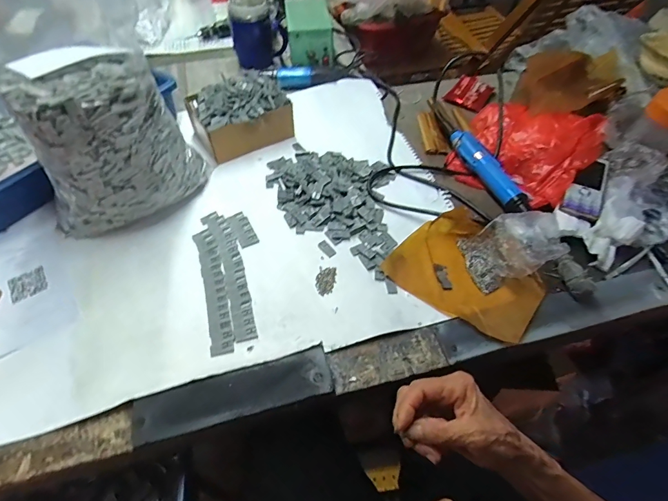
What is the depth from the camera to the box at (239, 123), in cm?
70.0
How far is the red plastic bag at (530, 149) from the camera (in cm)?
63.6
